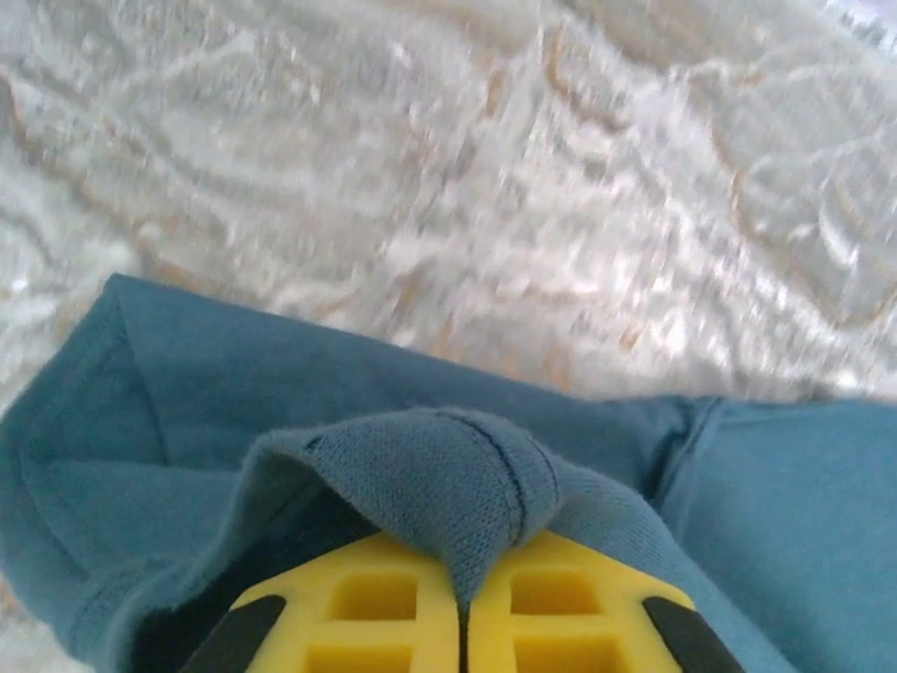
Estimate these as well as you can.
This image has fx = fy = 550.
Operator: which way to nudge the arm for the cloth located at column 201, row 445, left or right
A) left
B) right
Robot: A) left
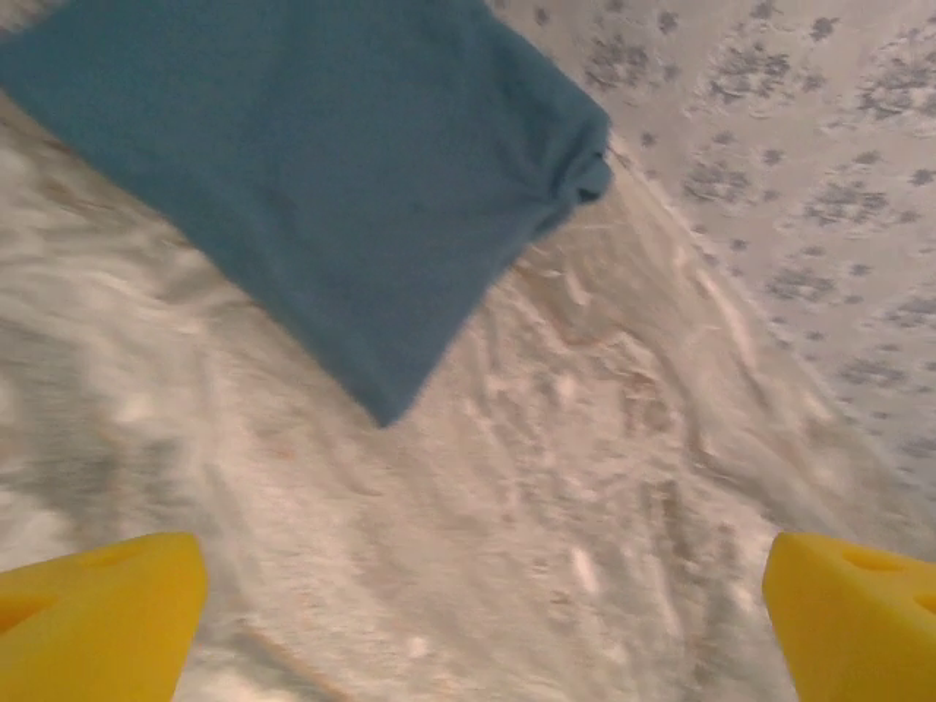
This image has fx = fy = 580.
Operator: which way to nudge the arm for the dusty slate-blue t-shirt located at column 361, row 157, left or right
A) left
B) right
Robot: A) left
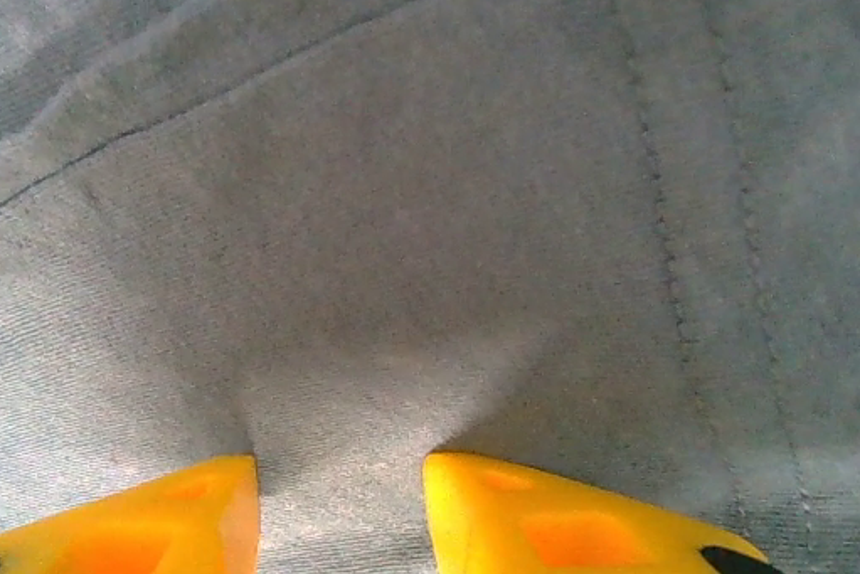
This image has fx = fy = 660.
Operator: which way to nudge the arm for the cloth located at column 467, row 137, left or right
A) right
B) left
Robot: A) right
